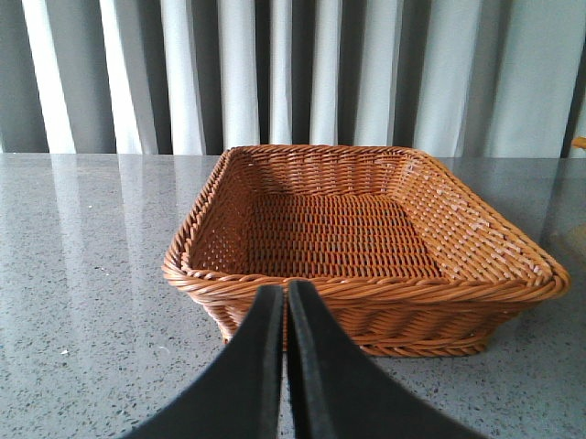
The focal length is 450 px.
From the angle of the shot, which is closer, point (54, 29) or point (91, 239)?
point (91, 239)

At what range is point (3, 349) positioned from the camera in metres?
0.303

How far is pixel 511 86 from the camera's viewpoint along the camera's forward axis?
2.514ft

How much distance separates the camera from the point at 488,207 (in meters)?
0.374

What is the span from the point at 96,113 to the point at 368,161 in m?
0.496

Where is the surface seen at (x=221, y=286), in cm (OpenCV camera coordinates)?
(-4.1, 4.9, 25.2)

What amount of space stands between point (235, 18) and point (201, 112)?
0.522ft

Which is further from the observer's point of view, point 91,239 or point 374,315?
point 91,239

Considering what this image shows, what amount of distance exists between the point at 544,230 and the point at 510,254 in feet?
0.723

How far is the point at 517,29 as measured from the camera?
734 millimetres

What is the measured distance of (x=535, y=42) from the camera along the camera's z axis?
73.1 centimetres

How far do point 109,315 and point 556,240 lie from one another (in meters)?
0.440

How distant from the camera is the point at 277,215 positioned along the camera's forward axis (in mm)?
491

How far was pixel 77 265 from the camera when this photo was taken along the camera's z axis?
0.411 m

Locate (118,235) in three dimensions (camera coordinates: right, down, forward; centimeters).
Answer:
(-18.3, 3.8, 47.2)

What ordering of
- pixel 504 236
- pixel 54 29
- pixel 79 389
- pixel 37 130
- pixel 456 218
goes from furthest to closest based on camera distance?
pixel 37 130 > pixel 54 29 > pixel 456 218 > pixel 504 236 > pixel 79 389

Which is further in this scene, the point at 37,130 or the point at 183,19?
the point at 37,130

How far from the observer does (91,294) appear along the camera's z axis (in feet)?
1.202

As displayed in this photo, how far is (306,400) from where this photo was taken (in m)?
0.072

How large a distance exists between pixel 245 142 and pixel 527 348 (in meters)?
0.564

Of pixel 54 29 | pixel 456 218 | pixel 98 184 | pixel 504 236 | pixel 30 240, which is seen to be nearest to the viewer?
pixel 504 236

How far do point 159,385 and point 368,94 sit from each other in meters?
0.599

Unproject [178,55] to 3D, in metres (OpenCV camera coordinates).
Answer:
(-0.184, -0.230, 0.718)
